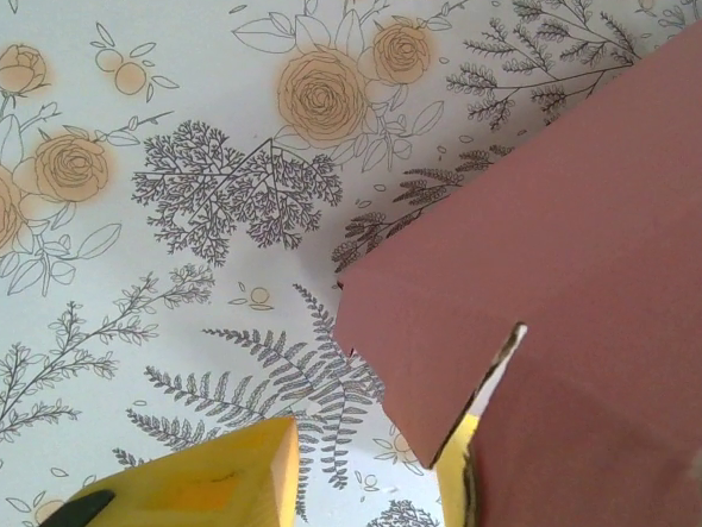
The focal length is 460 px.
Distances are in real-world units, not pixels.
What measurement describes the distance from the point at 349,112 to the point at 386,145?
0.02m

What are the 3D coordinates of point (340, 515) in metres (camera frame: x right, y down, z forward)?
(-0.005, 0.121, 0.220)

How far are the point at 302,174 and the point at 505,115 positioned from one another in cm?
10.1

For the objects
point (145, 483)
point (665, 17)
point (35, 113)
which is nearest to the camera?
point (145, 483)

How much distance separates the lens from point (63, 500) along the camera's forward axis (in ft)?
0.64

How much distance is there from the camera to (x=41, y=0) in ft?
0.59

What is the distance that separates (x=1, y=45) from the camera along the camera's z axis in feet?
0.58

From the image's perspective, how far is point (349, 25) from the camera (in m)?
0.20

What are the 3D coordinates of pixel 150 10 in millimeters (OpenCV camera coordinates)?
(-80, -102, 187)

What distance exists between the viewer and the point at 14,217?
0.602 ft

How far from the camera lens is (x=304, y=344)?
0.689 feet

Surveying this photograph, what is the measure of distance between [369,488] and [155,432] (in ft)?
0.34

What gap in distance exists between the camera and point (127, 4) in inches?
7.29

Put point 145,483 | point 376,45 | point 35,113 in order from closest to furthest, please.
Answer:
point 145,483, point 35,113, point 376,45

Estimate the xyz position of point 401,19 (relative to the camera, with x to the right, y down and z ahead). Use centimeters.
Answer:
(2.3, -10.9, 20.7)

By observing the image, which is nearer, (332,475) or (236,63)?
(236,63)

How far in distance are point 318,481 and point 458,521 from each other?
15.8 centimetres

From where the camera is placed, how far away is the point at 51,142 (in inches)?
7.24

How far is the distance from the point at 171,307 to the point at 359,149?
107mm

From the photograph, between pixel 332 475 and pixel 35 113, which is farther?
pixel 332 475

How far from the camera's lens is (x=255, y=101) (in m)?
0.20
